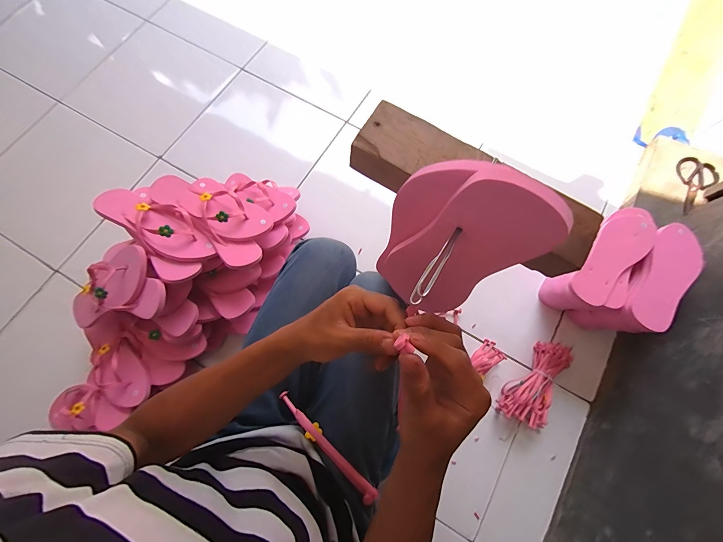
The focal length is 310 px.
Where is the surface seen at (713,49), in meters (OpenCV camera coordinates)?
(1.332, -0.839, 1.179)

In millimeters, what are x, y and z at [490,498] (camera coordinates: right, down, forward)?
(278, 493, 673)

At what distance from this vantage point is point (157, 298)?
0.551 meters

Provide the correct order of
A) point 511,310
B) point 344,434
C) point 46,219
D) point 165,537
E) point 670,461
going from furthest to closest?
point 46,219 → point 511,310 → point 670,461 → point 344,434 → point 165,537

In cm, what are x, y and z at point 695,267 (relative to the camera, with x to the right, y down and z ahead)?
(66.6, -0.6, 61.9)

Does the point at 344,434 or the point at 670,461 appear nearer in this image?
the point at 344,434

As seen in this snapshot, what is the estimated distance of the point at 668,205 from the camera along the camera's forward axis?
81.3 centimetres

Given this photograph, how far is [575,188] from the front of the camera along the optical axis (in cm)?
90.2

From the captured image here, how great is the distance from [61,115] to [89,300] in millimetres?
679

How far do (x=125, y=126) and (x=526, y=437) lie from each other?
1654 mm

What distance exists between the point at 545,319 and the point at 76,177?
1.537m

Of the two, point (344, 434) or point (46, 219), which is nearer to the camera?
point (344, 434)

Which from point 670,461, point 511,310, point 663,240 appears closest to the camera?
point 670,461

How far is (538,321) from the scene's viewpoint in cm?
80.8

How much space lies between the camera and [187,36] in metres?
1.171

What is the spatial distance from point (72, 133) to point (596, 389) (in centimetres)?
162.8

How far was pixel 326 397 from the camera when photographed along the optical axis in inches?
18.30

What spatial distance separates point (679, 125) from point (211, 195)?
1583 mm

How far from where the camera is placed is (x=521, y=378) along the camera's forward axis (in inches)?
29.04

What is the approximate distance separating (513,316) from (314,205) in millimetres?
632

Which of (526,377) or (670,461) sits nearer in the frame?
(670,461)

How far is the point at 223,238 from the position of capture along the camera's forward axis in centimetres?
60.4

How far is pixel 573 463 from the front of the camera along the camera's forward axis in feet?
2.277
